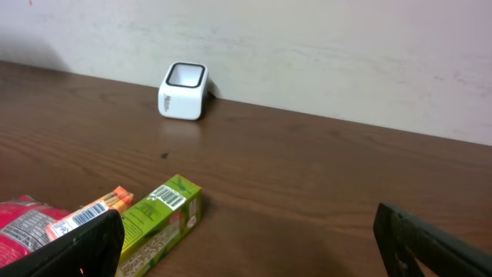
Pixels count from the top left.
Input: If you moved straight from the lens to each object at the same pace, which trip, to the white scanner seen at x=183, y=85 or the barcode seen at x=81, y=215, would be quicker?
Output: The barcode.
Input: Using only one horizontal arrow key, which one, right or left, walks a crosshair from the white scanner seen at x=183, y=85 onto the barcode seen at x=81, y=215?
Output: Left.
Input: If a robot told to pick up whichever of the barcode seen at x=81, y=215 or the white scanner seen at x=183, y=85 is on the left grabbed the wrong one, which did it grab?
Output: The white scanner.
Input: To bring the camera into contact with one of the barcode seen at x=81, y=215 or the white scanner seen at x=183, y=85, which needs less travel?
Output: The barcode.
